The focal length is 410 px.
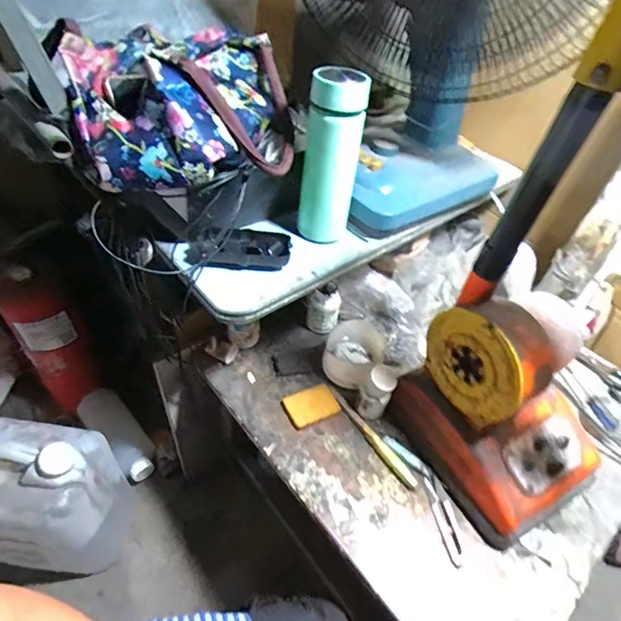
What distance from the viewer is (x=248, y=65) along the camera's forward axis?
1.598 feet

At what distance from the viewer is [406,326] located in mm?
711

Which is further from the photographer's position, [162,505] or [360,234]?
[162,505]

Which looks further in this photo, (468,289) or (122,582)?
(122,582)

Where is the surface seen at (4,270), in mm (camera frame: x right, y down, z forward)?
(-542, -71, 731)

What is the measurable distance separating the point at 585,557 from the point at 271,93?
2.190 ft

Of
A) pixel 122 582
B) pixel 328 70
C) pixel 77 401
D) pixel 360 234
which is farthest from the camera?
pixel 77 401

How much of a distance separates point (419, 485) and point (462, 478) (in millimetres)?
56

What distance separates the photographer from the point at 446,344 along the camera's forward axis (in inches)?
19.18

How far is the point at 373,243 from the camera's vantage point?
22.89 inches

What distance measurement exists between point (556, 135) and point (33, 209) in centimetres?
67.3

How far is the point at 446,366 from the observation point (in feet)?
1.641

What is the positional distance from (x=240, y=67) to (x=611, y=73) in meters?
0.369

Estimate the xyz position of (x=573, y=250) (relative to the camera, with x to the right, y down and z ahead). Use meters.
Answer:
(0.415, -0.094, 0.651)

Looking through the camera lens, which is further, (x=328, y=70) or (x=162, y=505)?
(x=162, y=505)

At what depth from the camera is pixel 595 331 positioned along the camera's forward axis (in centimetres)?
71.4

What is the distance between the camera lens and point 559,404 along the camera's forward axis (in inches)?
21.21

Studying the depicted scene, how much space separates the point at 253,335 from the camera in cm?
64.2

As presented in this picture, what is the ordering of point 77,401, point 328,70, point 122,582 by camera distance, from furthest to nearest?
1. point 77,401
2. point 122,582
3. point 328,70

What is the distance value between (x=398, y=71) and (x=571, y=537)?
2.693ft

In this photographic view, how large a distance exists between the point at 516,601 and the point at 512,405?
8.82 inches

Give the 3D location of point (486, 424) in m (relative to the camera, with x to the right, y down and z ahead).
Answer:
(0.202, 0.130, 0.474)

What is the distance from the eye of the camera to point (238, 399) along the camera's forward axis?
0.594m
